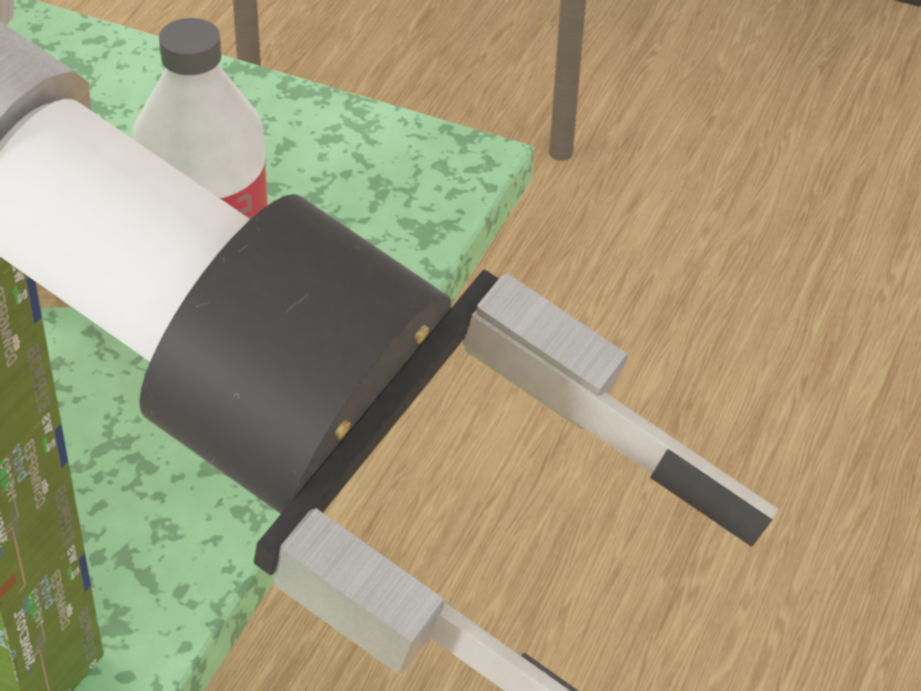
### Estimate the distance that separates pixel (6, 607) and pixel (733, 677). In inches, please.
39.3 inches

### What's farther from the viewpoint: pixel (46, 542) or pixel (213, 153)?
pixel (213, 153)

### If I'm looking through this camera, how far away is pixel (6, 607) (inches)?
31.6 inches

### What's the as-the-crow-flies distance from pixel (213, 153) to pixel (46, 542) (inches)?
9.1 inches

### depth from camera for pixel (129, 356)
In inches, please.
41.2 inches

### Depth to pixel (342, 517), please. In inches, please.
70.9 inches

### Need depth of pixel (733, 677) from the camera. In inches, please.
66.3 inches

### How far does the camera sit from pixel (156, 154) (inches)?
37.5 inches

